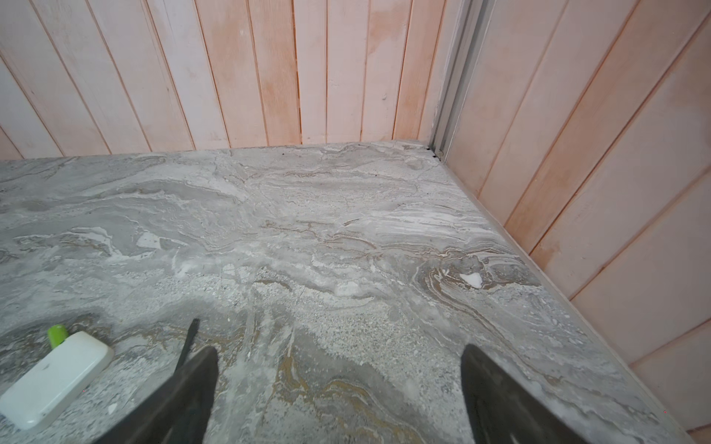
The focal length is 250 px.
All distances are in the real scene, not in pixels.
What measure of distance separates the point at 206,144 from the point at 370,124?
317 mm

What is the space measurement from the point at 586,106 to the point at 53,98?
735 mm

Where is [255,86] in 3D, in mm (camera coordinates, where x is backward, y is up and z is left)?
(-430, 211, 142)

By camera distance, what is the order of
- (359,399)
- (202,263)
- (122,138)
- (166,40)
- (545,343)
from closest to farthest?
(359,399)
(545,343)
(202,263)
(166,40)
(122,138)

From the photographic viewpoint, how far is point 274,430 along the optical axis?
16.6 centimetres

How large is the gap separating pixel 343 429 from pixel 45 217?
0.424m

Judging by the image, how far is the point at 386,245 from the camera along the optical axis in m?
0.289

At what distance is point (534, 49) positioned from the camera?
31.4 cm

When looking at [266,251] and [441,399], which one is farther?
[266,251]

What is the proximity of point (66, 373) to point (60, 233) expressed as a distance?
0.196 meters

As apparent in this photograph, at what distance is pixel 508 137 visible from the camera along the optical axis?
358mm

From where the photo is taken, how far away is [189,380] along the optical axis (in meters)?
0.077

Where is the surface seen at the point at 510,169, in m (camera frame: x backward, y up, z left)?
(-0.359, 0.065, -0.249)

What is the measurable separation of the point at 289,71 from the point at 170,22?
0.179m

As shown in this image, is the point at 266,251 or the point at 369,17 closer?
the point at 266,251

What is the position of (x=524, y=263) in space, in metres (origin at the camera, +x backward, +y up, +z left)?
(-0.270, -0.047, -0.203)

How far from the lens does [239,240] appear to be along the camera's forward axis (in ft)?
0.952

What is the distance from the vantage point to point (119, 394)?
179 millimetres

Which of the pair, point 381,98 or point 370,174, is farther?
point 381,98

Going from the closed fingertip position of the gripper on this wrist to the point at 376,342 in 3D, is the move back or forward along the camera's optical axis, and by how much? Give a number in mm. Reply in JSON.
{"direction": "forward", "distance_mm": 114}

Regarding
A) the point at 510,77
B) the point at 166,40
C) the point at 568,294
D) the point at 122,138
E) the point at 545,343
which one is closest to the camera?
the point at 545,343

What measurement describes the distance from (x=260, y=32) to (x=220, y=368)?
429 millimetres

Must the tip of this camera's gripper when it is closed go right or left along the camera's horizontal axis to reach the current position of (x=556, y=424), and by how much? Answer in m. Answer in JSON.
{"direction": "right", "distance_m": 0.053}

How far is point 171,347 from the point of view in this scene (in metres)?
0.203

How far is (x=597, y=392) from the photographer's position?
18.5 cm

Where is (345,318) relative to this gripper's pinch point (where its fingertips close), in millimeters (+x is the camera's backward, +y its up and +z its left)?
(-129, -35, -8)

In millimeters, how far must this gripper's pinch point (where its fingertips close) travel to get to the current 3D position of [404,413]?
121
